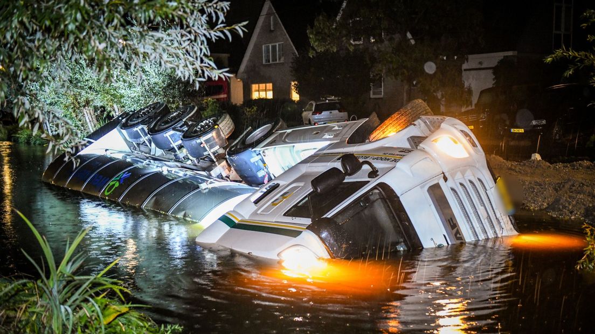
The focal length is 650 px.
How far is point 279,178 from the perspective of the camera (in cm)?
993

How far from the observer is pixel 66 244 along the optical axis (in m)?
10.7

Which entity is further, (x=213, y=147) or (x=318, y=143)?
(x=213, y=147)

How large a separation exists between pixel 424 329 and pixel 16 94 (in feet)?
14.2

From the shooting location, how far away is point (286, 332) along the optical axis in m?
6.17

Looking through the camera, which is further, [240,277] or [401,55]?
[401,55]

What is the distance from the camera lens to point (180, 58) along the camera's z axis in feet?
20.6

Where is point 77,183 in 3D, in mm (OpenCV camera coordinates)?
(-5581, 418, 16469)

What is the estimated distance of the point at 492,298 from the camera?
730cm

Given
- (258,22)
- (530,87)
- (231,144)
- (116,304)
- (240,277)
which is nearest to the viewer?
(116,304)

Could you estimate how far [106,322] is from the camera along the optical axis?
5.29m

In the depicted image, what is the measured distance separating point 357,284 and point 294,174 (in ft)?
8.58

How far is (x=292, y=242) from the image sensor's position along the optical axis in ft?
27.0

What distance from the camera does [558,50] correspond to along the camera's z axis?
962 cm

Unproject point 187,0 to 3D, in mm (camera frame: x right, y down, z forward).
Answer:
(-1072, -1624, 6332)

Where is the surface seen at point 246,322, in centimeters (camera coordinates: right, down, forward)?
(-51, 155, 643)

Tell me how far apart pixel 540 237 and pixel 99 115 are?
21617 millimetres

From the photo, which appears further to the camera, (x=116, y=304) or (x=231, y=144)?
(x=231, y=144)

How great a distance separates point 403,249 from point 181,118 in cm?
824

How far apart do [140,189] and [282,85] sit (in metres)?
32.4

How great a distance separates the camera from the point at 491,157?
17.3 meters

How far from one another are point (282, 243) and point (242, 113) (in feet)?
86.5

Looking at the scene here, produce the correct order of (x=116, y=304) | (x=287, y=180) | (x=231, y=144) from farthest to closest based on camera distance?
(x=231, y=144) > (x=287, y=180) > (x=116, y=304)
